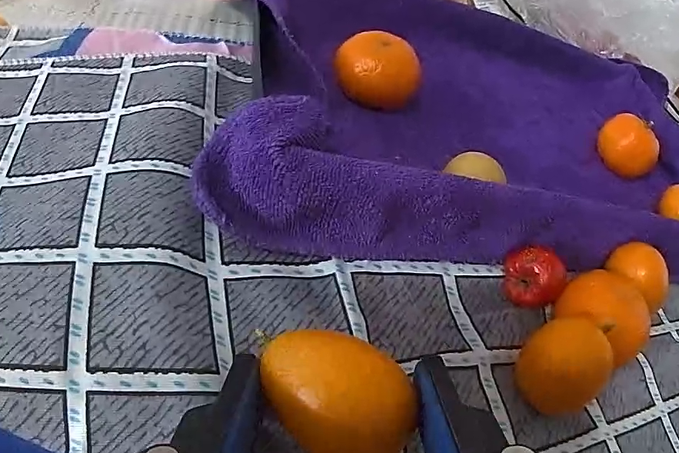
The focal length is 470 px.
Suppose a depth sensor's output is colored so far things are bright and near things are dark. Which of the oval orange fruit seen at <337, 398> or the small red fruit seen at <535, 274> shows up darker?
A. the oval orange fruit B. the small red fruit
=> A
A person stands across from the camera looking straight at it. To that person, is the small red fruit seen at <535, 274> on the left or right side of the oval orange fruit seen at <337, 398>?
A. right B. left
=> B
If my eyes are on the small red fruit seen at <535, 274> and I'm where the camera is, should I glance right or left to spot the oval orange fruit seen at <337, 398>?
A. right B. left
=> B
